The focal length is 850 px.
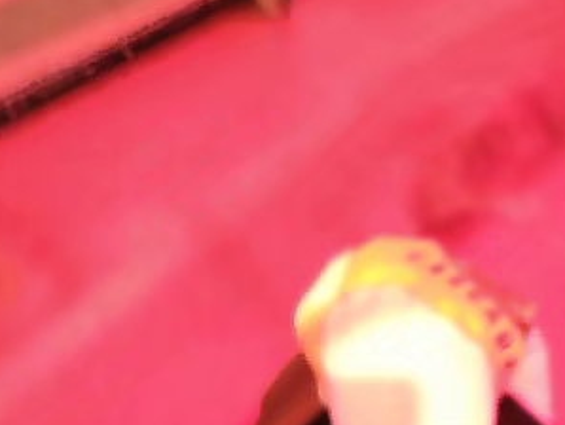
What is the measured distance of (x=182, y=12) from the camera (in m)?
0.20

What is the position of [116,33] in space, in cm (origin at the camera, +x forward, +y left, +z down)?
(19.2, 3.6, -3.9)

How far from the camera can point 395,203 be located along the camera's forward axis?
174mm

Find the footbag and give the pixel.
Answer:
(410, 382)

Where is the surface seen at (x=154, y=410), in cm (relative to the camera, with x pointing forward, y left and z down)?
(15.3, 2.2, 3.4)

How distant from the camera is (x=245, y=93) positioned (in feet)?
0.62

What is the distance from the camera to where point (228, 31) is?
198 millimetres

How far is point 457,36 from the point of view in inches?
7.75

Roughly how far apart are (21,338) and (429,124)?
0.09m

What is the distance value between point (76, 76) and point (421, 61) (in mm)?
76

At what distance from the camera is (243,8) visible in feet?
0.66

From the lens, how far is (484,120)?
18.5 cm

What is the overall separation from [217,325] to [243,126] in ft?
0.15

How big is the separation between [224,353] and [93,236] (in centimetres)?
3.6

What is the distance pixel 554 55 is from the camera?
0.638 ft
